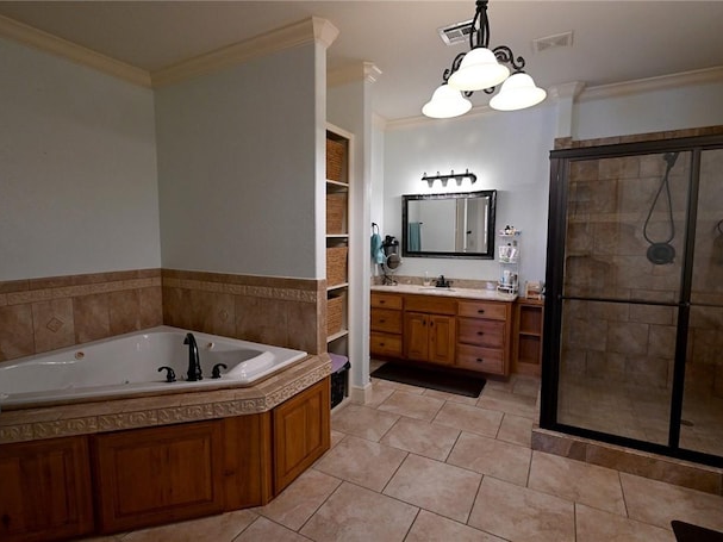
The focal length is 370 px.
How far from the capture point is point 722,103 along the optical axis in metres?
2.90

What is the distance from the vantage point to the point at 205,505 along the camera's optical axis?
1.91 m

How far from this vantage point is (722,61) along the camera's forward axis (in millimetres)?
2705

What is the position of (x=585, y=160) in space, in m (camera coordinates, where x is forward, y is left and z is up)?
(2.32, -1.40, 0.69)

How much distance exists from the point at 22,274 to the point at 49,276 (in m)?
0.15

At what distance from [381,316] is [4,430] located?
289 centimetres

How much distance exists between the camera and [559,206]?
7.79 ft

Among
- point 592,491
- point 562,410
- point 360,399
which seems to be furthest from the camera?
point 360,399

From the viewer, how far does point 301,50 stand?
2.36 metres

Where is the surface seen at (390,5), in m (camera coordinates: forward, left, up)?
(2.08, -0.16, 1.49)

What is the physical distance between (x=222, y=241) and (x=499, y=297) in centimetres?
248

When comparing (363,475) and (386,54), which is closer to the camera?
(363,475)

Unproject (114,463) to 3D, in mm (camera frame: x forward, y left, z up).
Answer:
(1779, 1186, -928)

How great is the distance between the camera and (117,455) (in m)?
1.78

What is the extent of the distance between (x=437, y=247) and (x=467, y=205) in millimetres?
543

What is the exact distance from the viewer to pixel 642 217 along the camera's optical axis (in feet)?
8.07

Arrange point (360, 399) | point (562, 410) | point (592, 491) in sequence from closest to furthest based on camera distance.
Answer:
point (592, 491) → point (562, 410) → point (360, 399)

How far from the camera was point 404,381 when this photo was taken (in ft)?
11.7

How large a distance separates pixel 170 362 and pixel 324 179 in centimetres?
182

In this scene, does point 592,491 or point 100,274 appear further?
point 100,274

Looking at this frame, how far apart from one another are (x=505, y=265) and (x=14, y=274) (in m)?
3.96

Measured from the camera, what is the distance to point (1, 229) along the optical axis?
7.56 feet

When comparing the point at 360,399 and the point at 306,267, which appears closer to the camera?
the point at 306,267
